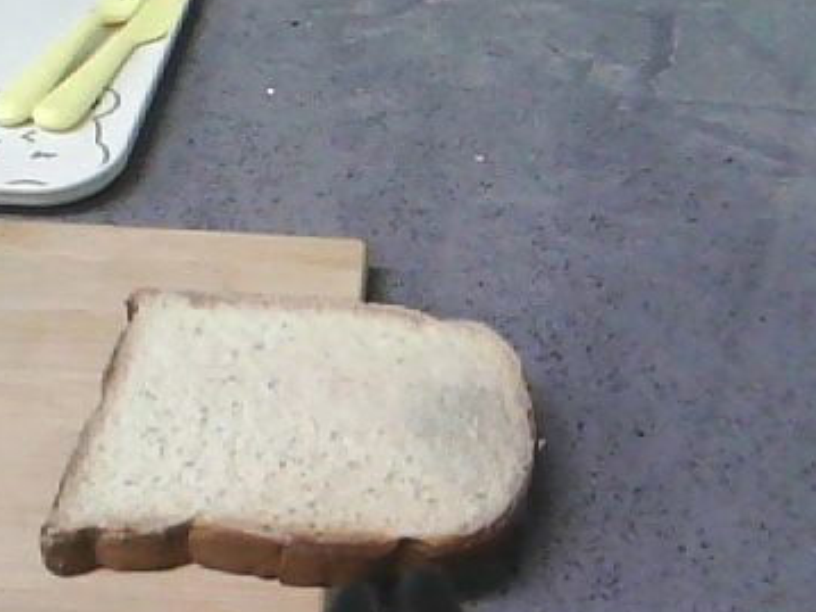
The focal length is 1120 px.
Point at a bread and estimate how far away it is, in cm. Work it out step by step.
Pixel: (298, 440)
Edges: (82, 431), (534, 450)
Size in pixels = √((534 − 82)² + (450 − 431)²) = 452 px
Actual size ≈ 13.6 cm
Depth = focal length × actual size ÷ size in pixels = 1120 × 13.6 ÷ 452 = 33.7 cm
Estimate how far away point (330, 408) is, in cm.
34.7
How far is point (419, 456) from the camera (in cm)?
33.4
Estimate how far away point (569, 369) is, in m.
0.41
